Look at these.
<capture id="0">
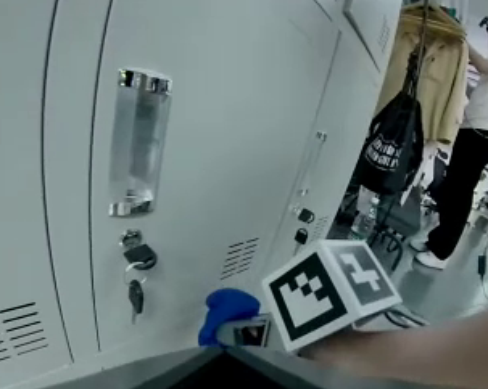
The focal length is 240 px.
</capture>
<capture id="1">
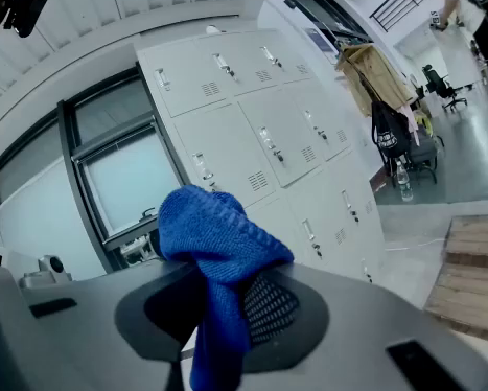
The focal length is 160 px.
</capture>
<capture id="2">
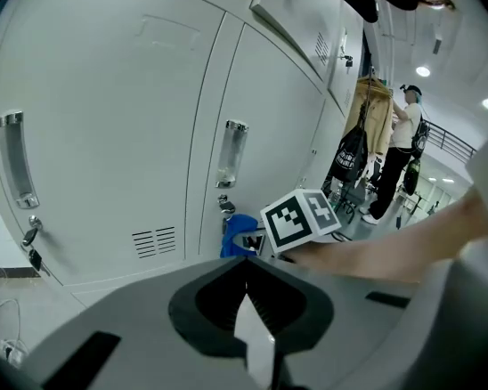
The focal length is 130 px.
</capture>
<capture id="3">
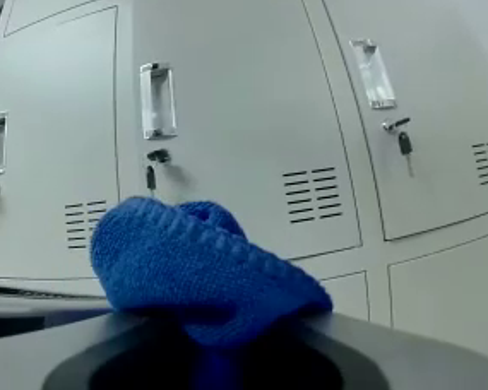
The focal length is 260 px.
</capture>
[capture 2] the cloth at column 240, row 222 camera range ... 26.4 cm
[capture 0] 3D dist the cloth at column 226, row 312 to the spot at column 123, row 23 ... 27.8 cm
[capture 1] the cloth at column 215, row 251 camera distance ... 7.6 cm
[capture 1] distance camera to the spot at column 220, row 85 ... 60.0 cm
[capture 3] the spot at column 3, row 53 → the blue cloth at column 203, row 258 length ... 59.1 cm
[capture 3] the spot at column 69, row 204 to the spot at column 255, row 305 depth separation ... 23.8 cm
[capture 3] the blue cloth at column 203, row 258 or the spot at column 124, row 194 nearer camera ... the blue cloth at column 203, row 258
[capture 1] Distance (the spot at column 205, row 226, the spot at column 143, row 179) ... 143.8 cm
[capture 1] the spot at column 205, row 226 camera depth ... 7.9 cm
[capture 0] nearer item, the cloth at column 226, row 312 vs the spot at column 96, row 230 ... the spot at column 96, row 230
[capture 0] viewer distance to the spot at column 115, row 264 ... 18.4 cm
